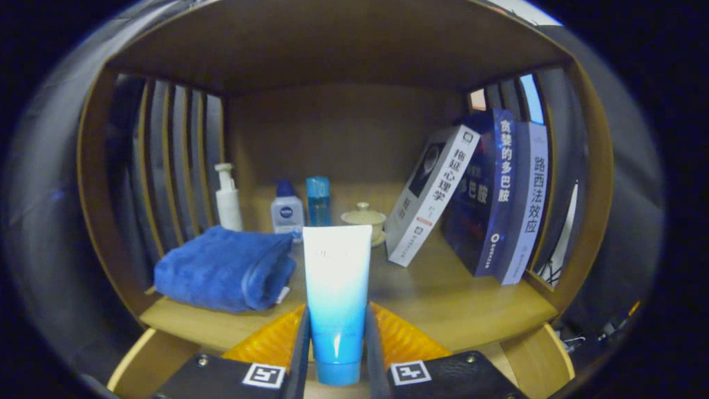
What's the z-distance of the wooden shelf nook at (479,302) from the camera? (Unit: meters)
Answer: The wooden shelf nook at (479,302) lies at roughly 0.218 m from the camera.
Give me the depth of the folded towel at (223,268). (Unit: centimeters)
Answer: From the viewpoint of this photo, the folded towel at (223,268) is 20.3 cm away.
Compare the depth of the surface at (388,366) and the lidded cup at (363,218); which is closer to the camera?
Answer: Looking at the surface at (388,366) and the lidded cup at (363,218), what sits nearer the lens is the surface at (388,366).
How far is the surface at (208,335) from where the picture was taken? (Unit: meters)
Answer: The camera sees the surface at (208,335) at a depth of 0.156 m.
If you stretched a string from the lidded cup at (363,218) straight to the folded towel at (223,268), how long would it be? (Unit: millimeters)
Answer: The estimated distance from the folded towel at (223,268) to the lidded cup at (363,218) is 241 mm.
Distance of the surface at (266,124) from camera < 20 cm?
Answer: nope
